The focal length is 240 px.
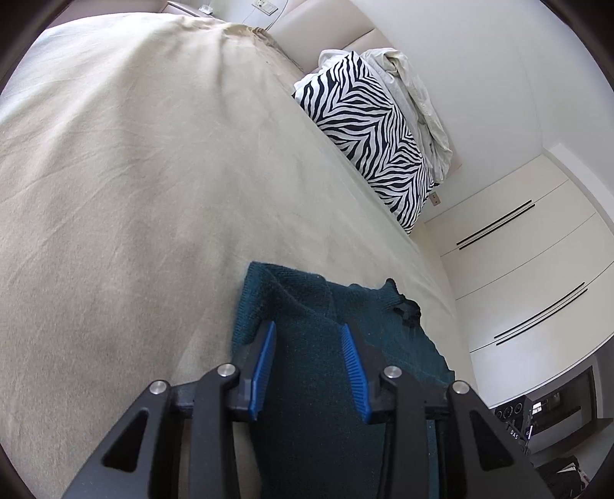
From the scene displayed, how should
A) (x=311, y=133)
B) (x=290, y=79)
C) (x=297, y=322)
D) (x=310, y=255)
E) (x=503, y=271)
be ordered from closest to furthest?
(x=297, y=322) → (x=310, y=255) → (x=311, y=133) → (x=290, y=79) → (x=503, y=271)

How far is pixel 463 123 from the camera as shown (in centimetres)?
123.6

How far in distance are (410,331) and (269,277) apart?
0.225 metres

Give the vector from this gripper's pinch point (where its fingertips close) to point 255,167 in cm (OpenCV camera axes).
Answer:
(-4.0, -11.2, 4.1)

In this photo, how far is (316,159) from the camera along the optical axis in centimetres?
29.5

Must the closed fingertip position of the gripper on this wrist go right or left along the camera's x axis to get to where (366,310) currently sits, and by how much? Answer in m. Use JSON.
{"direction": "right", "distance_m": 0.052}

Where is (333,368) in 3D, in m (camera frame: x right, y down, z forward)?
(0.015, 0.058, 0.123)

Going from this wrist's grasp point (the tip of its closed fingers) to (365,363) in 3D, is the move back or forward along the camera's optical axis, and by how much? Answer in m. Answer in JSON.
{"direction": "back", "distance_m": 0.050}

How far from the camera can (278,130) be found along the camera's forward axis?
0.247 meters

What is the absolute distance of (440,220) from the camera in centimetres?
196.7

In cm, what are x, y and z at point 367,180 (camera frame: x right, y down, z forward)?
(15.8, -22.3, 57.6)

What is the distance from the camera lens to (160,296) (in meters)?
0.076

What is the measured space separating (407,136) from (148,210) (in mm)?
688

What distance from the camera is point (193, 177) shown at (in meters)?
0.115

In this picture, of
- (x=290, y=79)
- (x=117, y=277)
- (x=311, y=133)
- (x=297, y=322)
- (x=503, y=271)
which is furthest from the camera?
(x=503, y=271)

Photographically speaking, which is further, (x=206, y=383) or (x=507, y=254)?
(x=507, y=254)

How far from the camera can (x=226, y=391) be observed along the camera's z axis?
0.217 feet

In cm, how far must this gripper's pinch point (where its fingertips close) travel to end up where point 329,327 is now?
1.5

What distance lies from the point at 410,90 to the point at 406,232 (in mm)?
472

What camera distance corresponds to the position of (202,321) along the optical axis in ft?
0.285

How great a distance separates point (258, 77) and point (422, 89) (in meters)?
0.561

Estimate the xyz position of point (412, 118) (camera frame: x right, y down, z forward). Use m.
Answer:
(0.345, -0.484, 0.602)

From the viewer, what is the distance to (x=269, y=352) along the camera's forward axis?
0.091 meters

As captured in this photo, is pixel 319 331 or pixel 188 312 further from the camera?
pixel 319 331

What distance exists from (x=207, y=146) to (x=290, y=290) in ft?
0.367

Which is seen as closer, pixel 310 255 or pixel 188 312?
pixel 188 312

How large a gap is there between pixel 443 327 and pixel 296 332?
1.675 ft
